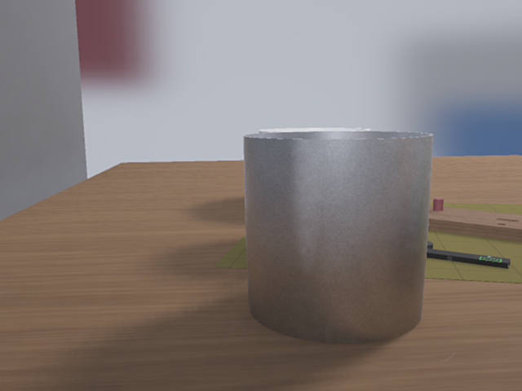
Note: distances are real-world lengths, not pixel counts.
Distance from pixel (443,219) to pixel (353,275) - 23.5 centimetres
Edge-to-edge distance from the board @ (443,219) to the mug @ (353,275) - 12.7 centimetres
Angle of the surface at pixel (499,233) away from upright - 0°
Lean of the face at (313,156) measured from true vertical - 0°
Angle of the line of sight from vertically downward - 80°
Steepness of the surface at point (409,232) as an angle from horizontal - 89°
